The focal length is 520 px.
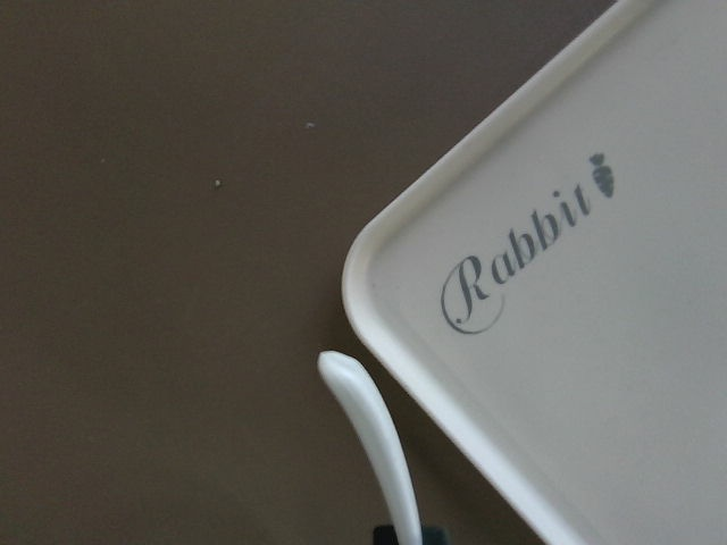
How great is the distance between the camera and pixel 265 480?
0.219 metres

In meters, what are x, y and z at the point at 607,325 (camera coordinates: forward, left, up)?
(0.194, -0.090, -0.020)

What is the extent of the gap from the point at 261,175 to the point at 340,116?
3.9 cm

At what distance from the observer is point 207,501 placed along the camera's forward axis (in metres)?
0.219

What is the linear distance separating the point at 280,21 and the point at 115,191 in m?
0.094

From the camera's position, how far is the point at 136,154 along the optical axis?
209 millimetres

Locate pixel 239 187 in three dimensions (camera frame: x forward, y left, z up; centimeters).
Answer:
(21.1, 5.0, 3.3)

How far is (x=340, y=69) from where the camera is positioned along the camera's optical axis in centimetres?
20.2

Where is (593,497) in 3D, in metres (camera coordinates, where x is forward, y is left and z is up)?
(0.201, -0.088, -0.087)

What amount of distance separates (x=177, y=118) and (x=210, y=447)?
0.135 m

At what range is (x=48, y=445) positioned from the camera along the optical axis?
0.731ft

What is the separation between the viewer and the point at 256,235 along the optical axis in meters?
0.213

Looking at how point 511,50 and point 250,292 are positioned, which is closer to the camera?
point 511,50

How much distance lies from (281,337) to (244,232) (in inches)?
1.79

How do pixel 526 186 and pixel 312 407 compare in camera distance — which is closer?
pixel 526 186

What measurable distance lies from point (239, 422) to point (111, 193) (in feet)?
0.351

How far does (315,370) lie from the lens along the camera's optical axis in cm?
21.3

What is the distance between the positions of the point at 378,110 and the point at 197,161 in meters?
0.075

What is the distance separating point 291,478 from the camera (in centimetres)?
21.8

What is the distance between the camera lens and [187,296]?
0.214m

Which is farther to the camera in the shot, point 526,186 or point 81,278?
point 81,278
